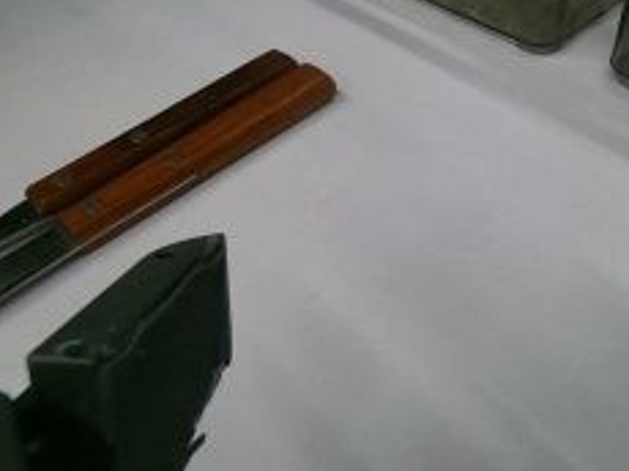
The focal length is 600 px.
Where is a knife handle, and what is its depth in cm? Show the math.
Position in the image: (69, 184)
Edge pixels: (33, 204), (291, 59)
Apparent span = √((291 − 33)² + (204 − 59)²) = 296 px
True span ≈ 9.5 cm
Distance from the camera = focal length × true span ÷ apparent span = 600 × 9.5 ÷ 296 = 19.3 cm
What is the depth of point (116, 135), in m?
0.21
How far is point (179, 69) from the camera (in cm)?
23.2
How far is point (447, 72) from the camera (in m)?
0.22
